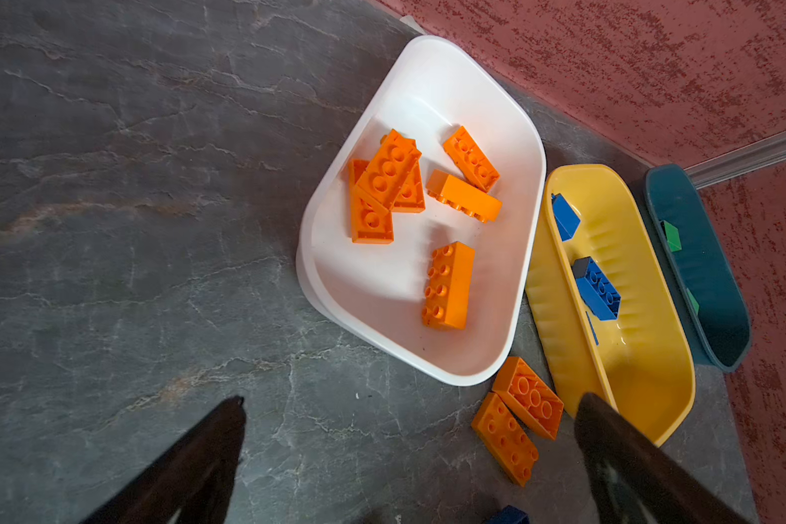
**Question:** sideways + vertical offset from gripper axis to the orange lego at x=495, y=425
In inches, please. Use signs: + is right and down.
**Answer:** [2.8, 6.8]

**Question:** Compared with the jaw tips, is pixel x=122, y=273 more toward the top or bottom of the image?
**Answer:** top

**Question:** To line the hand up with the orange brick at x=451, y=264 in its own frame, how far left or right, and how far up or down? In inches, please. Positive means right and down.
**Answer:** [1.4, 2.5]

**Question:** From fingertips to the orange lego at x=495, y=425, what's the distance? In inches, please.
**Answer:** 8.6

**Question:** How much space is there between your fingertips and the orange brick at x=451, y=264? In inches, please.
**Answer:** 7.1

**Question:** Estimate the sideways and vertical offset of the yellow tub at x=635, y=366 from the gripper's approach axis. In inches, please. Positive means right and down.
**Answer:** [10.4, 8.9]

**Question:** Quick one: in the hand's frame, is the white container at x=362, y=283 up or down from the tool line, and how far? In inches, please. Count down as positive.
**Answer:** 2.7

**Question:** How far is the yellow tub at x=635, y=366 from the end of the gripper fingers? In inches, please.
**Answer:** 16.1

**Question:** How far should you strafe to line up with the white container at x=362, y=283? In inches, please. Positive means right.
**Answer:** -1.3

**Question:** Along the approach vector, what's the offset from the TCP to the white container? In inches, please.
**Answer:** 6.0

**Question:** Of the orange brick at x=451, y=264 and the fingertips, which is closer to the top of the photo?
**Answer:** the orange brick at x=451, y=264

